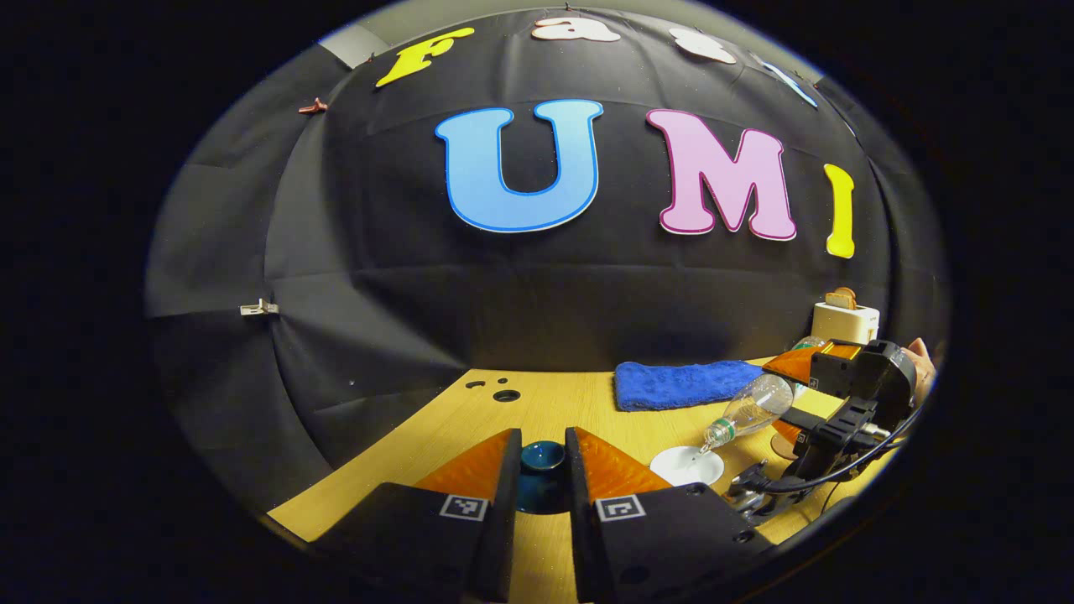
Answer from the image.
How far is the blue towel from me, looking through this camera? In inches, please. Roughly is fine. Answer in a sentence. From the viewpoint of this photo, the blue towel is 18 inches away.
